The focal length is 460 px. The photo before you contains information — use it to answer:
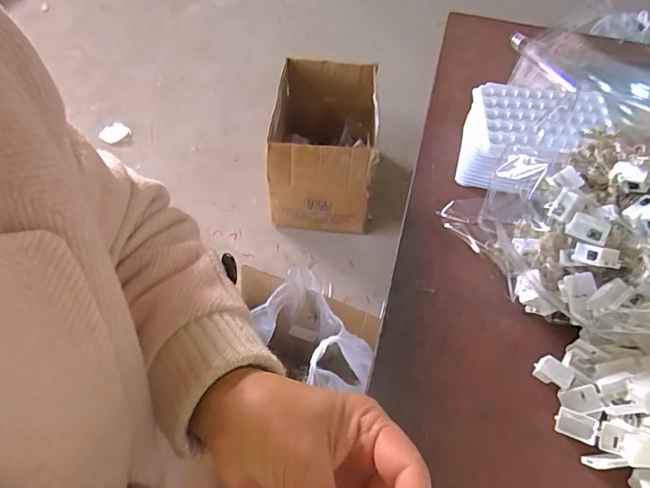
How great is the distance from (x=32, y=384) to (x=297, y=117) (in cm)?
128.3

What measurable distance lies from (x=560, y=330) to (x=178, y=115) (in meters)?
1.670

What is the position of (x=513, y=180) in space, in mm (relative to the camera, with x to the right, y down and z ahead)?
(183, -62, 448)

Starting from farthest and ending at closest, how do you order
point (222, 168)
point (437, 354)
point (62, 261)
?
point (222, 168) → point (437, 354) → point (62, 261)

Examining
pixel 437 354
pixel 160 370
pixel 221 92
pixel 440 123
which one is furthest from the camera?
pixel 221 92

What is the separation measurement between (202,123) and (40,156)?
1.611m

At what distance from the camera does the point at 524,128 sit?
16.96 inches

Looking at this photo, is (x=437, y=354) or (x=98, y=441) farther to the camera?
(x=437, y=354)

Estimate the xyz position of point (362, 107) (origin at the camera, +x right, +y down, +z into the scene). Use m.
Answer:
(0.107, -0.395, 1.328)

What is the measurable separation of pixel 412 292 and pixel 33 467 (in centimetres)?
29.3

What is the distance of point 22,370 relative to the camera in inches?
7.64

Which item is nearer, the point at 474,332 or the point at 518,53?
the point at 474,332

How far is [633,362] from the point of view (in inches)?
13.61

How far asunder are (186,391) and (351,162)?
35.76 inches

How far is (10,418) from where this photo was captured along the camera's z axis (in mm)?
185

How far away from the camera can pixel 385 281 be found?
1.246 meters

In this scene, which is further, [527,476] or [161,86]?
[161,86]

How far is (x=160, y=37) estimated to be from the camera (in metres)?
1.932

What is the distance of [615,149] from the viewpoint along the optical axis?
0.375 m

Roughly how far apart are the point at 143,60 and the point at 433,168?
5.700ft

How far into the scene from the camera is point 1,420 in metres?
0.181

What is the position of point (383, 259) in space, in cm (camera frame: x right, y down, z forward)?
(16.0, 4.3, 126.7)

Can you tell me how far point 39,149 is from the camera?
208 mm
